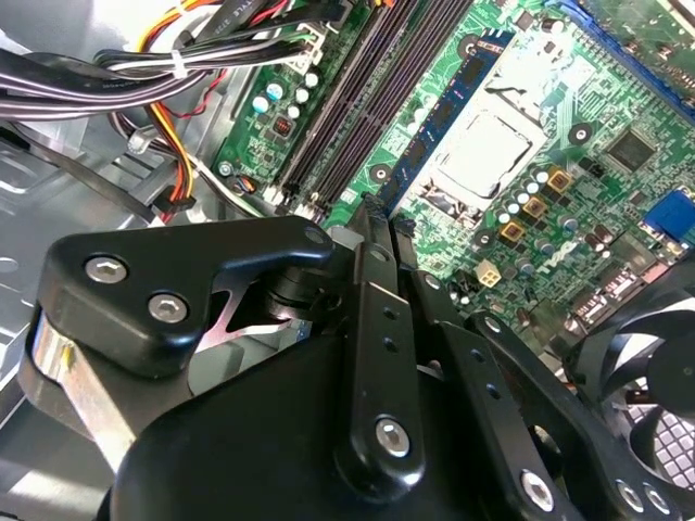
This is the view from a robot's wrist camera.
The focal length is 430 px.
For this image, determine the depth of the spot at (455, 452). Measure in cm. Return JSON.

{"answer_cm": 7.5}

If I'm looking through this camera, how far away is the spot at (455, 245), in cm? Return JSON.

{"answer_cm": 25.9}

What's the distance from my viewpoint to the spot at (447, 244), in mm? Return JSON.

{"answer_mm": 259}

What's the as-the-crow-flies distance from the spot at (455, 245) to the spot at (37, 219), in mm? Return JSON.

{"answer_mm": 206}

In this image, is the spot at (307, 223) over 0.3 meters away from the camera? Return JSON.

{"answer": false}

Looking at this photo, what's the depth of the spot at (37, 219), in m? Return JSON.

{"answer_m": 0.146}

